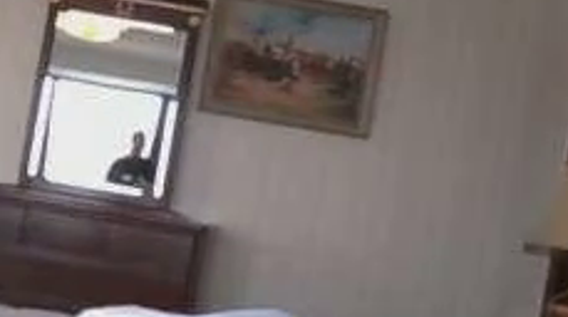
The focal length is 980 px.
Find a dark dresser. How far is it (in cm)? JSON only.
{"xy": [26, 248], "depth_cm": 399.2}
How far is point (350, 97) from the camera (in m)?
4.468
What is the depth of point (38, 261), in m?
3.990
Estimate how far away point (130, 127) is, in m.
4.441
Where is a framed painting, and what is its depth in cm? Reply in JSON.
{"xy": [296, 63], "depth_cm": 446.2}
